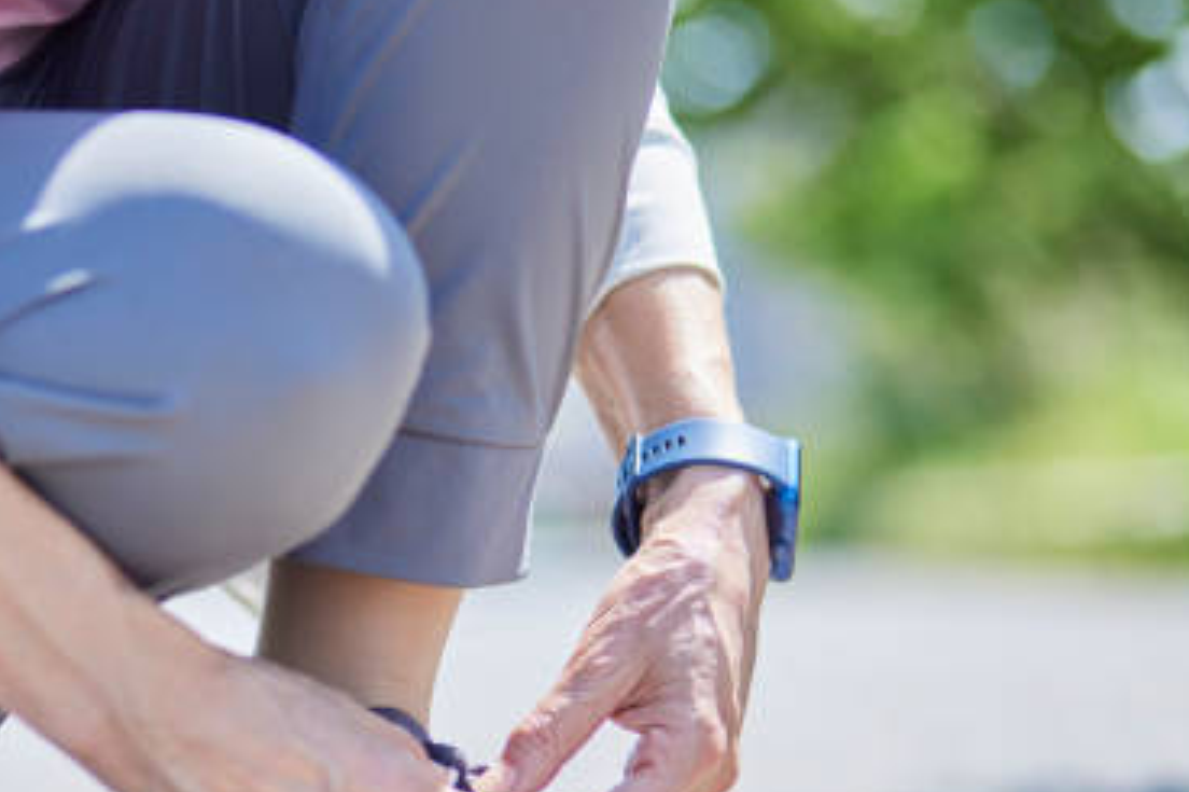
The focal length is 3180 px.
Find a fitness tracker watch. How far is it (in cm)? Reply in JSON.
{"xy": [715, 454], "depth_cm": 150.9}
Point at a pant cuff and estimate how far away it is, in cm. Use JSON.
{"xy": [437, 515], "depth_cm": 143.0}
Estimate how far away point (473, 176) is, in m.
1.426
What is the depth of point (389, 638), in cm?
144.9
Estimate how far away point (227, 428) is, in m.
1.306
